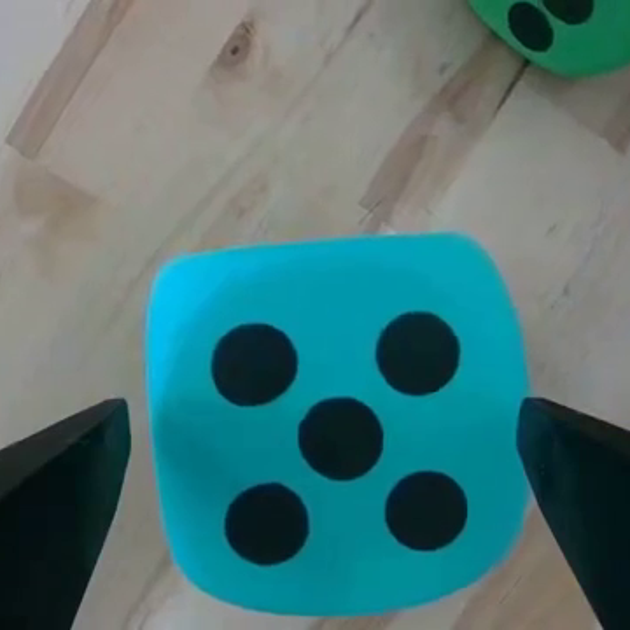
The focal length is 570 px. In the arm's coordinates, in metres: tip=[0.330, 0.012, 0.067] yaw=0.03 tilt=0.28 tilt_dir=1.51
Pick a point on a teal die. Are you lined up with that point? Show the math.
Teal die: at (338, 375)
Where the gripper would land: (328, 417)
Offset right in the image: about 0.002 m
Offset up in the image: about 0.008 m
Image right, in the arm's axes = (cos(yaw), sin(yaw)) = (cos(0.03), sin(0.03)) = (1.000, 0.030)
Image up, in the arm's axes = (-sin(yaw), cos(yaw)) = (-0.030, 1.000)
Move = offset right * image right + offset up * image up = 0.002 * (1.000, 0.030) + 0.008 * (-0.030, 1.000) = (0.002, 0.008) m
Target = tip + move = (0.330, 0.012) + (0.002, 0.008) = (0.332, 0.020) m
Length of the move = sqrt(0.002^2 + 0.008^2) = 0.008 m
Lined up (within 0.02 m)? 0.008 < 0.02, so yes
